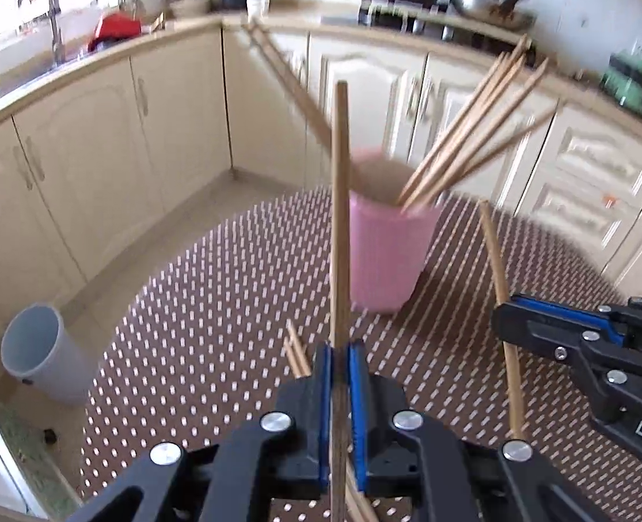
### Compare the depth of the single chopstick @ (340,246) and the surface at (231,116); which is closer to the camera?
single chopstick @ (340,246)

